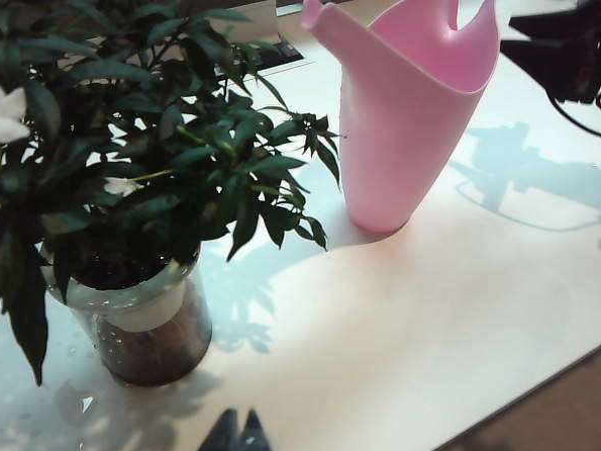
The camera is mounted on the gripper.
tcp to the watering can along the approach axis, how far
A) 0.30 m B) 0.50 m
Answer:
A) 0.30 m
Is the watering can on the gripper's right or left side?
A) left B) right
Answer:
B) right
